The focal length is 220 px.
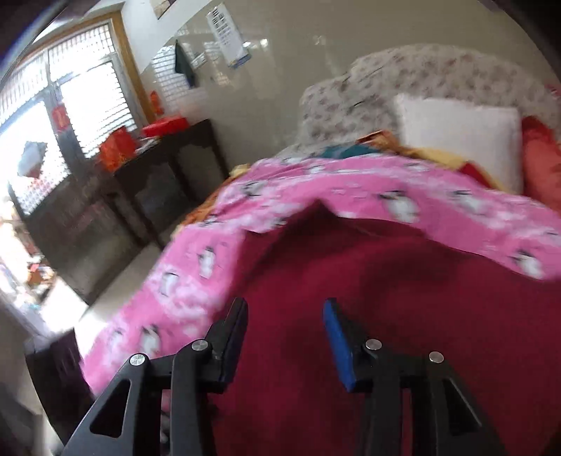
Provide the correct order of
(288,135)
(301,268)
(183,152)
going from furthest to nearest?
(183,152)
(288,135)
(301,268)

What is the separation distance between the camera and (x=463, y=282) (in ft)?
0.401

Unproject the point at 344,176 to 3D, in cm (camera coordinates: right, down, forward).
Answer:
(8.1, -9.3, 26.1)

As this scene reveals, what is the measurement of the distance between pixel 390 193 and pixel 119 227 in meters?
2.260

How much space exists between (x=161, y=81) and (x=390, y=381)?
230.1 centimetres

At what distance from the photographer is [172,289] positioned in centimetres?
29.8

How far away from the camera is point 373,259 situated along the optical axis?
0.476ft

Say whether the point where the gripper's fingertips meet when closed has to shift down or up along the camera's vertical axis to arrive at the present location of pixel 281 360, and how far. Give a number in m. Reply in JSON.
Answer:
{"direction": "down", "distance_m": 0.037}

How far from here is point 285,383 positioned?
119 mm

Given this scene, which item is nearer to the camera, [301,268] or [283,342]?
[283,342]

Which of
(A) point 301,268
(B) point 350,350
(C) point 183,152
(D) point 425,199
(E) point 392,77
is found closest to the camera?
(B) point 350,350

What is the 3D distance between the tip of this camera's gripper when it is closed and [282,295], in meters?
0.028

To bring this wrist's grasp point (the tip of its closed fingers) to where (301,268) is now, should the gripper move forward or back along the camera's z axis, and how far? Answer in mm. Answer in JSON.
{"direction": "forward", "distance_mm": 39}

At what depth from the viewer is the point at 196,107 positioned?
1359 millimetres

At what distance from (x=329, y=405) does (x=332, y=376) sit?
0.019 m

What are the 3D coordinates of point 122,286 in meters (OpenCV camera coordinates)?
(-1.405, 0.336, 1.506)

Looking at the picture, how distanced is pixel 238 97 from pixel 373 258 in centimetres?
142.9

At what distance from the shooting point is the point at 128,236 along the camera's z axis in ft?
5.791

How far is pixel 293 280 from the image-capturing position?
6.43 inches

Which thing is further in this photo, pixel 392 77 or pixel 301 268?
pixel 392 77

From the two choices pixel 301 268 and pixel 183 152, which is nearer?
pixel 301 268

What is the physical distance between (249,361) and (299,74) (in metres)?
1.200

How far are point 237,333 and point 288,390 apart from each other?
0.206 feet

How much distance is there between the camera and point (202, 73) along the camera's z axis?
1.094 m

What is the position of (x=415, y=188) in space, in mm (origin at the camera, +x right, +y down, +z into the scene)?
(160, -71, 216)

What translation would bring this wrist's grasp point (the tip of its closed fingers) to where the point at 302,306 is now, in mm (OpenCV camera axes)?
(13, 4, 16)

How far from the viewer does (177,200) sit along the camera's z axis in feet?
7.112
